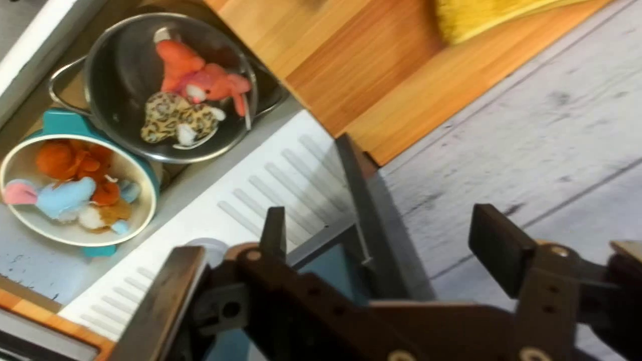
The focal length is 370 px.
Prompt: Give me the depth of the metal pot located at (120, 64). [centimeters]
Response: 30.5 cm from the camera.

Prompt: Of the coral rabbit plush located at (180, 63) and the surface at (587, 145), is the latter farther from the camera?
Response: No.

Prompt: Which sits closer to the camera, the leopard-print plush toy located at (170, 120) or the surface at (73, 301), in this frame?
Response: It's the leopard-print plush toy located at (170, 120).

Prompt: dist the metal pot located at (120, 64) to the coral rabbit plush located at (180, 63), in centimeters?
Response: ~5.0 cm

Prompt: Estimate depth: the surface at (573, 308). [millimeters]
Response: About 82 mm.

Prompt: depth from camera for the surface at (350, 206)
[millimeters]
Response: 327 mm, roughly.

